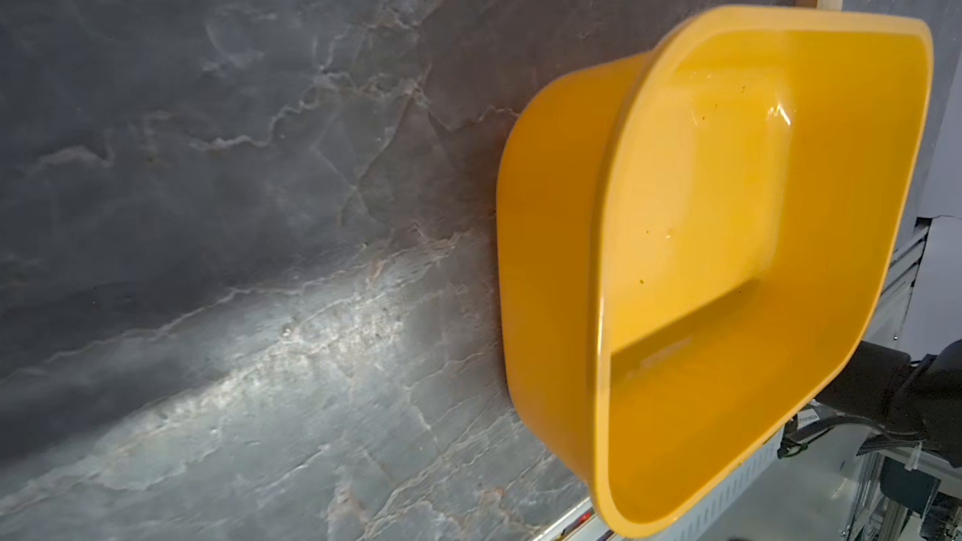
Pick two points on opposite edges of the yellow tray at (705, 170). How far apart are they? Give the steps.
Real size ~ 15.8 cm
Edge pixels: (668, 524), (728, 7)
Apparent size = sqrt((728 - 668)**2 + (524 - 7)**2) = 520 px
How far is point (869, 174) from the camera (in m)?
0.250
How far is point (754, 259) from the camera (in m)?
0.295
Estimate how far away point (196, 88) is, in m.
0.108
